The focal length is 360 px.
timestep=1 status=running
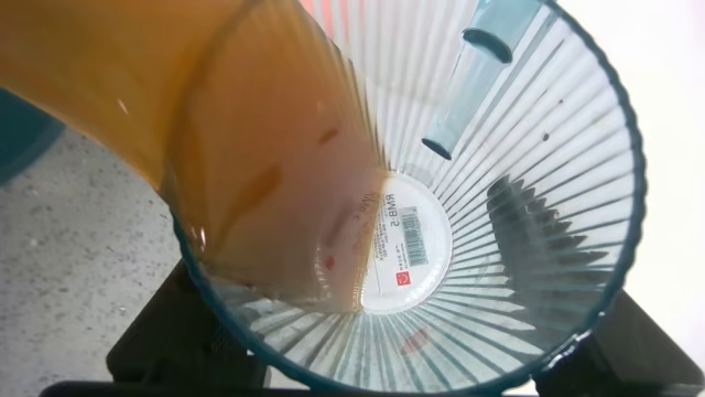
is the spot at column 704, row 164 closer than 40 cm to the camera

Yes

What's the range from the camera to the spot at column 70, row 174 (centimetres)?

20.3

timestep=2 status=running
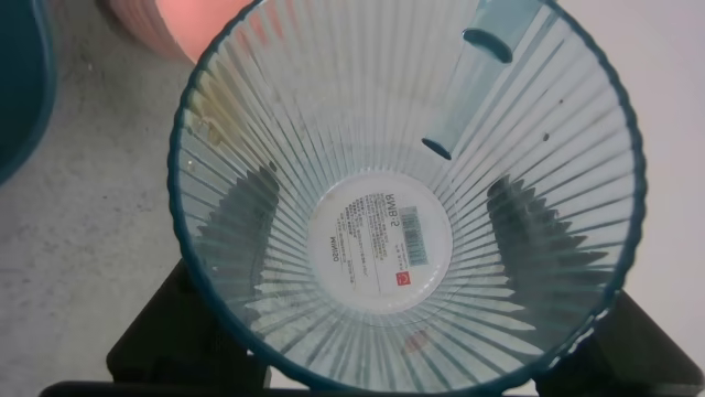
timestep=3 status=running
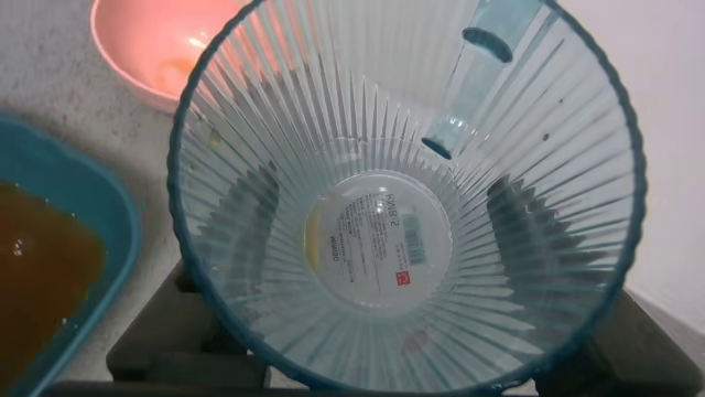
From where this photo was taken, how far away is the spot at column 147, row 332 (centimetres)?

6.9

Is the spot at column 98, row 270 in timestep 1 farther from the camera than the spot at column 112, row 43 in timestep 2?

No

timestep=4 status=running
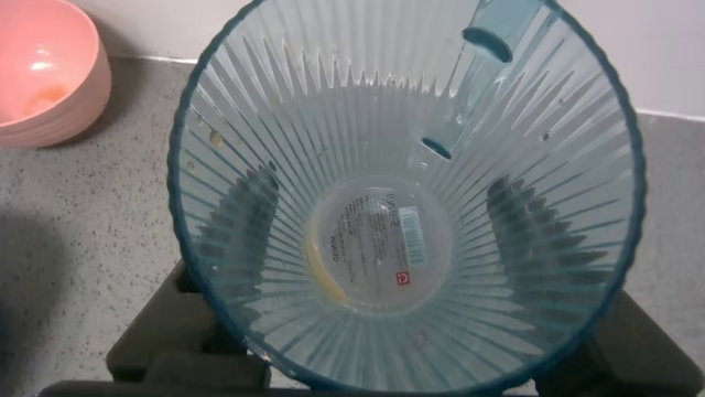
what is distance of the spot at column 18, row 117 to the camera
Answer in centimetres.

34.6

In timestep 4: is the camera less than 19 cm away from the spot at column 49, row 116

No

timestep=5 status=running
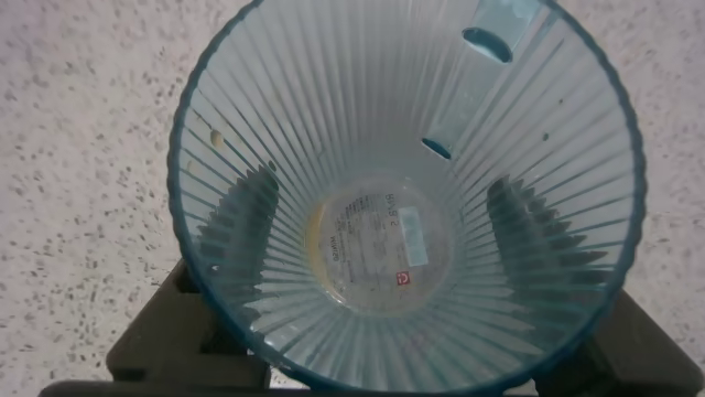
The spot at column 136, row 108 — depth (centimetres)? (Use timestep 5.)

19.7

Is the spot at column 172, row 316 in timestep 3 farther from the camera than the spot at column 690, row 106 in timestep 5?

No

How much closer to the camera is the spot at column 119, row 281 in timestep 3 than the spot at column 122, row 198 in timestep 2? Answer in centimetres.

6.9

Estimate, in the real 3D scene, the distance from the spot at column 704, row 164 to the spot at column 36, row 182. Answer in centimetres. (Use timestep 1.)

45.6

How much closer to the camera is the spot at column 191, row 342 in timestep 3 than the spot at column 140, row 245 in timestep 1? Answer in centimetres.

18.9

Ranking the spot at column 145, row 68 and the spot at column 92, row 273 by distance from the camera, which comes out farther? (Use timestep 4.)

spot at column 145, row 68

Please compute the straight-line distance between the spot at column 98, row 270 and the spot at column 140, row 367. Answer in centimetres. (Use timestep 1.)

21.0

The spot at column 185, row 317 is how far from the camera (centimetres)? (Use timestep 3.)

7.4

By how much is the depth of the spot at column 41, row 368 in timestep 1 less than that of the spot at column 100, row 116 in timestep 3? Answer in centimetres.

13.2

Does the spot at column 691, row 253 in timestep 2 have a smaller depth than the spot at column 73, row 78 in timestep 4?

No

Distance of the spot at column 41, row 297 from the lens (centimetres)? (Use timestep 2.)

24.3

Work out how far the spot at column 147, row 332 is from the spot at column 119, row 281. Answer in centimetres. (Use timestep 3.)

20.0

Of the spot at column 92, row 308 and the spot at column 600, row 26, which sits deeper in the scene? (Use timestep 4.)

spot at column 600, row 26

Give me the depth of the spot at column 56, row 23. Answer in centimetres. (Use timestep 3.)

34.4

